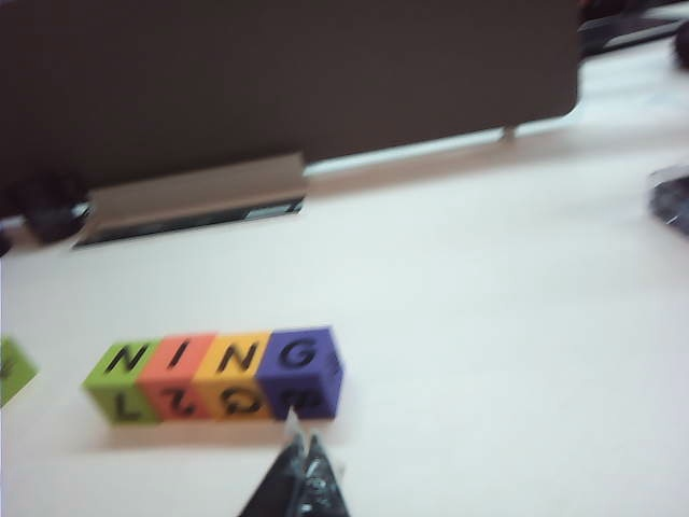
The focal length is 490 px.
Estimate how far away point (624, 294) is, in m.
0.417
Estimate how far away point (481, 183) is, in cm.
65.0
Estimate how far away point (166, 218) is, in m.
0.793
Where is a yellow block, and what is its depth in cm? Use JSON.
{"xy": [228, 388], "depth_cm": 36.8}
